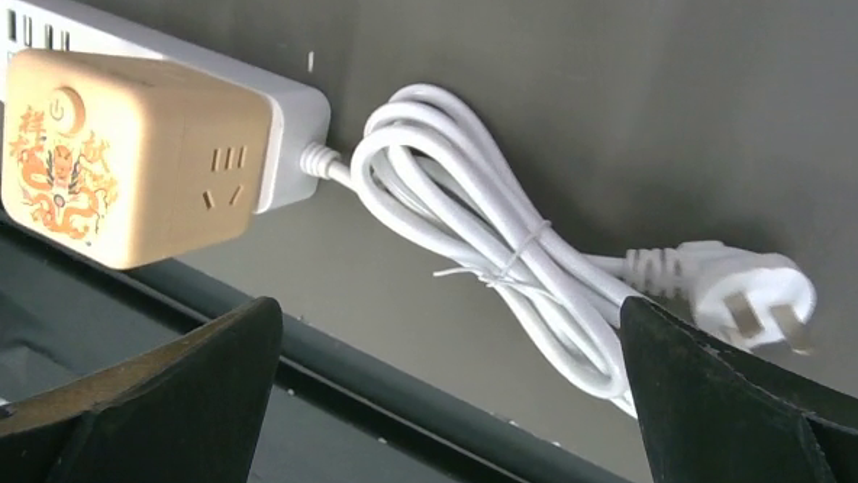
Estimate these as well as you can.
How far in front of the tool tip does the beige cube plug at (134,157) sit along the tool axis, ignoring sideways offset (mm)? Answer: 38
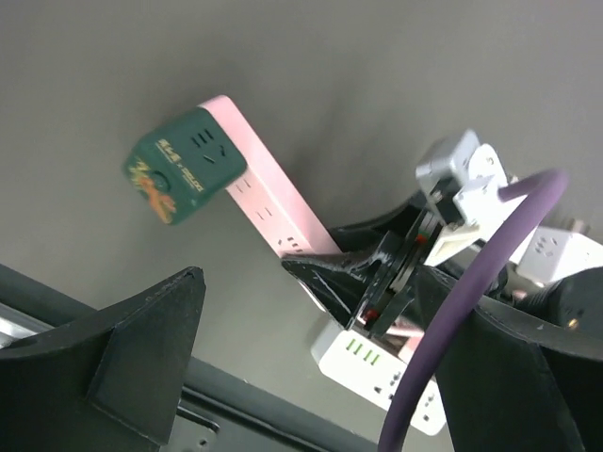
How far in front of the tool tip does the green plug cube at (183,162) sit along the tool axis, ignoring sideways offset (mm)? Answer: 102
